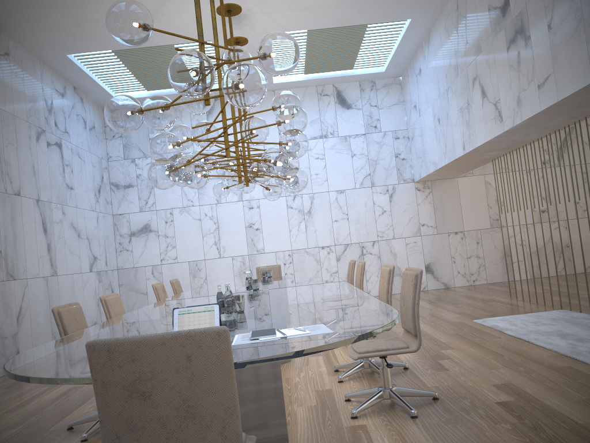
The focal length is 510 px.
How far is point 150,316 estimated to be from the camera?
3989mm

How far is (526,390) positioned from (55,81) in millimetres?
9156

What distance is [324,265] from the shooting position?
1171 centimetres

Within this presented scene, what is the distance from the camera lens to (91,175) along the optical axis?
10.7 meters

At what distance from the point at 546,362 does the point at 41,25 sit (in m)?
7.99

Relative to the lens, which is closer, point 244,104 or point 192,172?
point 244,104

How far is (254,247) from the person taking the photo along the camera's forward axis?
462 inches

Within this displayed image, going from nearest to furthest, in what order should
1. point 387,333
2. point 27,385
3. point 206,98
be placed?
point 206,98 < point 27,385 < point 387,333

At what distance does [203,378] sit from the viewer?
5.82 feet

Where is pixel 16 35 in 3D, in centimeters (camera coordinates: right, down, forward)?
(-431, -287, 790)

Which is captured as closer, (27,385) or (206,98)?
(206,98)

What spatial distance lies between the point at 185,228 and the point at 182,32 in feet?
15.4

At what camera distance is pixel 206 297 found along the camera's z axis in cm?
546

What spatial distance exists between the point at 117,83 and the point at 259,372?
9.35m

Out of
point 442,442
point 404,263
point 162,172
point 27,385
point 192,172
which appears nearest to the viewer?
point 442,442

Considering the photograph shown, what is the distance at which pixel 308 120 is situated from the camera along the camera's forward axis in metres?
11.9

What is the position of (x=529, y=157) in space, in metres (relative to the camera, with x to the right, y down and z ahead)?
(5.46, -1.50, 11.89)

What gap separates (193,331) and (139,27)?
6.98 feet

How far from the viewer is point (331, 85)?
1196 centimetres

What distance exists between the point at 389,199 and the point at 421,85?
2671 mm

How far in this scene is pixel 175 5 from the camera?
752 centimetres

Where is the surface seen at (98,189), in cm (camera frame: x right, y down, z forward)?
(-424, -69, 1104)

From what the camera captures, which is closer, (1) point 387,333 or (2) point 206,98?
(2) point 206,98
